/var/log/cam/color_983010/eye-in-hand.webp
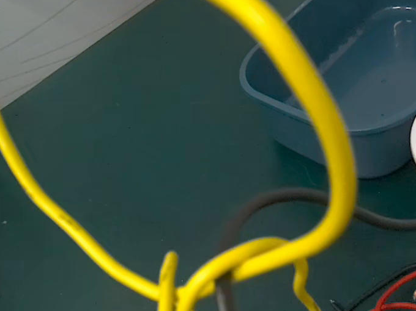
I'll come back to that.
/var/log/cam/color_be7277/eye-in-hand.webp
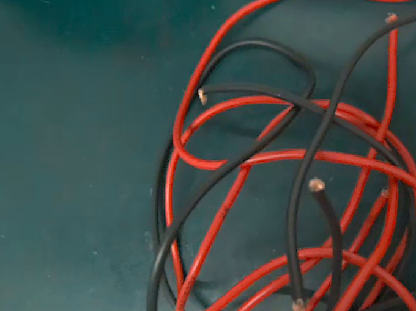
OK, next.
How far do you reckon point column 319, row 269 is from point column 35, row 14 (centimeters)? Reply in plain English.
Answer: Around 19.9 cm.
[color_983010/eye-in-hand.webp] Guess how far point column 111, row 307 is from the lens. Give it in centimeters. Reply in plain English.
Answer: Roughly 32.8 cm from the viewpoint.
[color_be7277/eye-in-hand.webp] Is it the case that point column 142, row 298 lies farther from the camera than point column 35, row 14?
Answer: no
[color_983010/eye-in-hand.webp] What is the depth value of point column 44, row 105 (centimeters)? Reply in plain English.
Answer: It's 59.0 cm away.
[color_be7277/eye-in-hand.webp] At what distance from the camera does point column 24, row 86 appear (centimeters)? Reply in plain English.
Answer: Around 24.7 cm.
